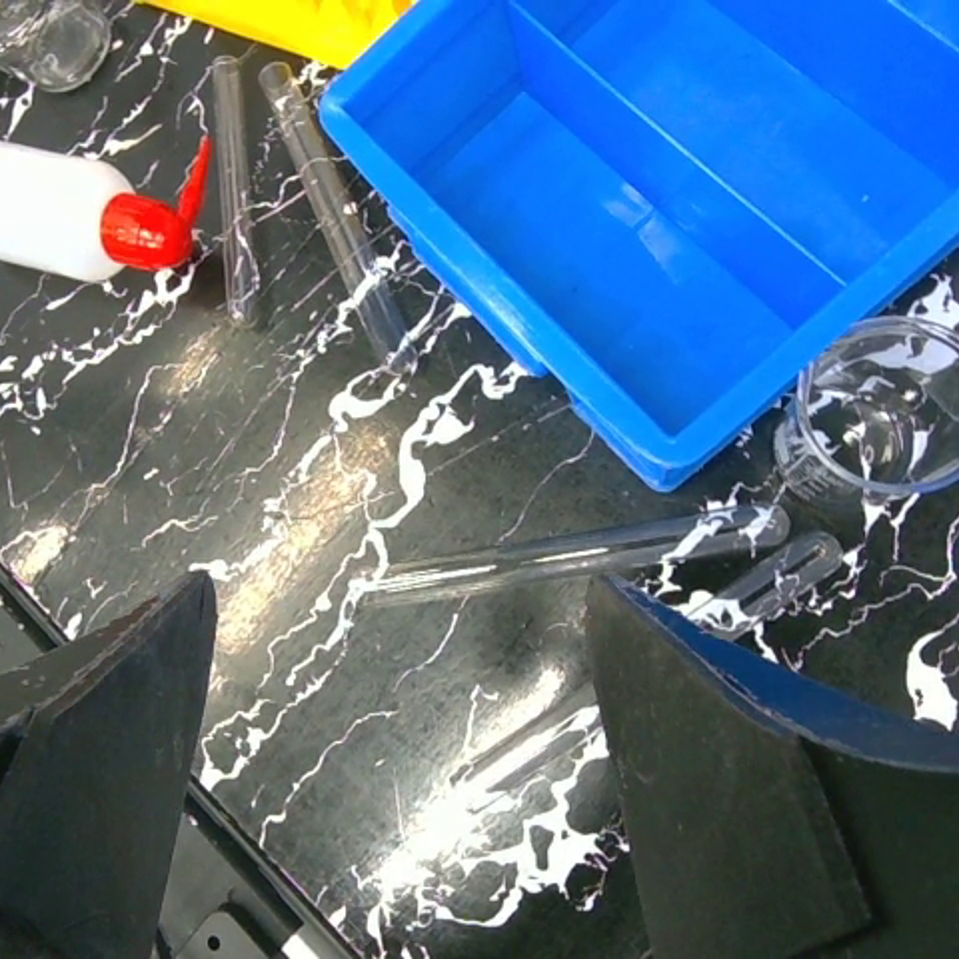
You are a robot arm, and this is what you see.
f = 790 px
In this image, is the blue bin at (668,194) less than 300 mm from the tips of the fingers?
Yes.
Tell me the sideways distance I'd have to cover to line up with the test tube at (330,200).
Left by 35 mm.
how far ahead of the gripper tips is the test tube at (330,200) along its axis
274 mm.
How far does the hand need to go straight ahead to be even with the yellow holed tube rack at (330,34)?
345 mm.
The yellow holed tube rack is on the left or the right of the end effector?
Left.
